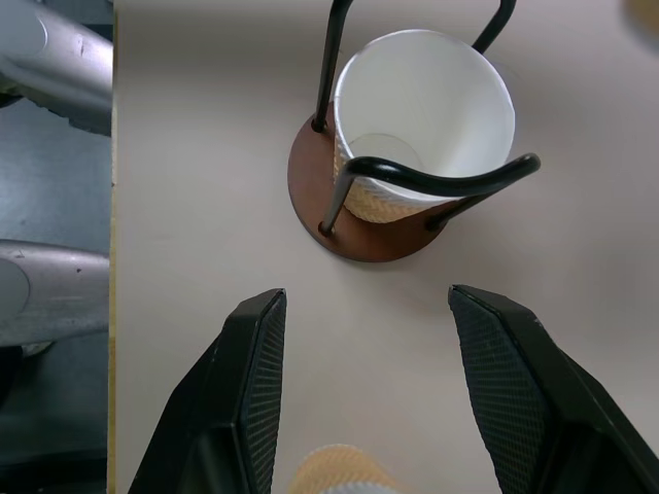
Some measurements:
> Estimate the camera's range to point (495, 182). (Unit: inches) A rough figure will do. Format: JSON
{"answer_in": 5}
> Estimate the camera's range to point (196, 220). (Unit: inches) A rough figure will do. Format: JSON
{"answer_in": 10}
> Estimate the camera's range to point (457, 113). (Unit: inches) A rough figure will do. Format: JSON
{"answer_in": 8}
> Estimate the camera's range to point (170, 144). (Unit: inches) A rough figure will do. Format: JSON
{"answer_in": 10}
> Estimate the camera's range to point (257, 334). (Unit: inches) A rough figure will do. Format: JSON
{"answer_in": 3}
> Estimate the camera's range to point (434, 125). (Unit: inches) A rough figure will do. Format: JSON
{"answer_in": 8}
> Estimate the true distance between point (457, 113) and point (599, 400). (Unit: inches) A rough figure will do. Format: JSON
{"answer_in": 6}
